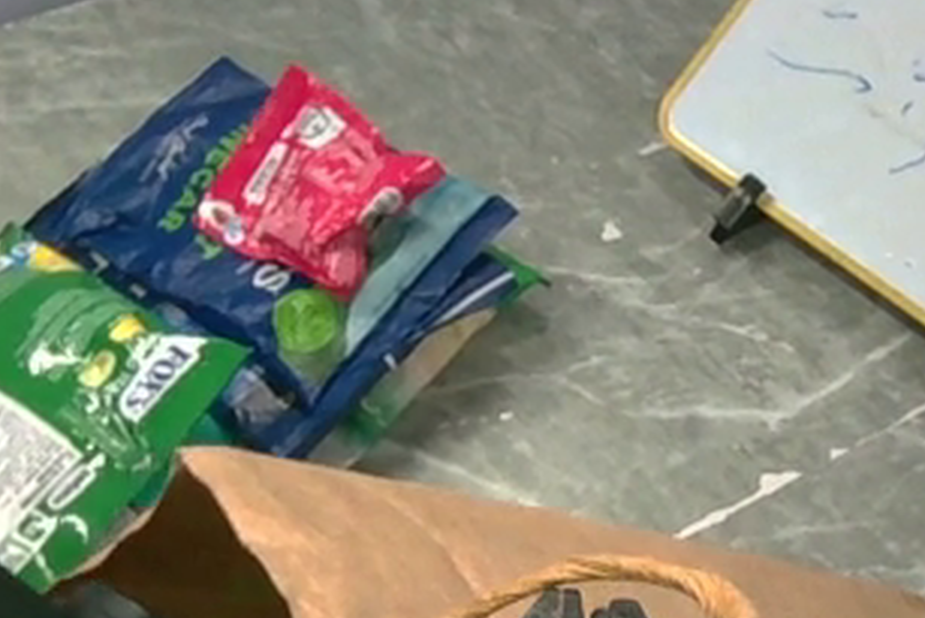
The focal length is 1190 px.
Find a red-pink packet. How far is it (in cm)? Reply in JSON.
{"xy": [317, 179], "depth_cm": 53.3}
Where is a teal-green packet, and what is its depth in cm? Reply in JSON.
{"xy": [34, 408], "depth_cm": 48.9}
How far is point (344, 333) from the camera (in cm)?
53.3
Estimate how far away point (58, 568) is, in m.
0.47
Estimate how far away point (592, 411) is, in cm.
59.2
